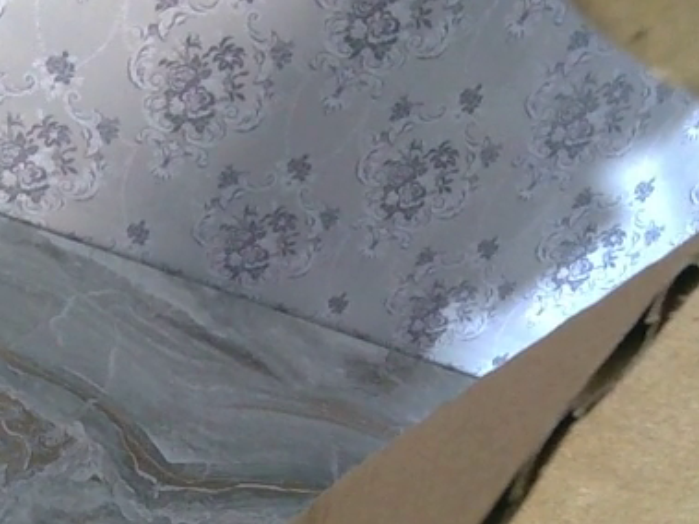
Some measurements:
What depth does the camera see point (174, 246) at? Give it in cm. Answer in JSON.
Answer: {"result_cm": 37}
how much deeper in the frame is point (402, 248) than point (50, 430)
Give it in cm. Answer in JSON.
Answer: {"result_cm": 14}
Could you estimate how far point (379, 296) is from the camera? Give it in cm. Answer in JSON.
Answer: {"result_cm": 41}
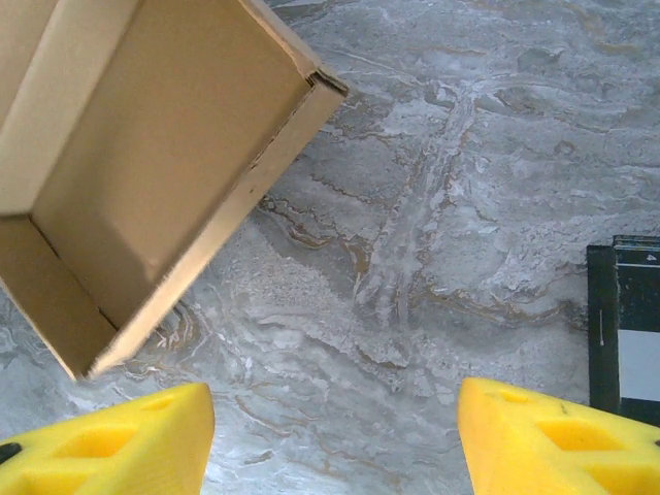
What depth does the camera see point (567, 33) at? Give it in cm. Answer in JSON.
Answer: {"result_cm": 32}
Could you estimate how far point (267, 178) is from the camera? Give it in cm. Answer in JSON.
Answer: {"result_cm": 25}
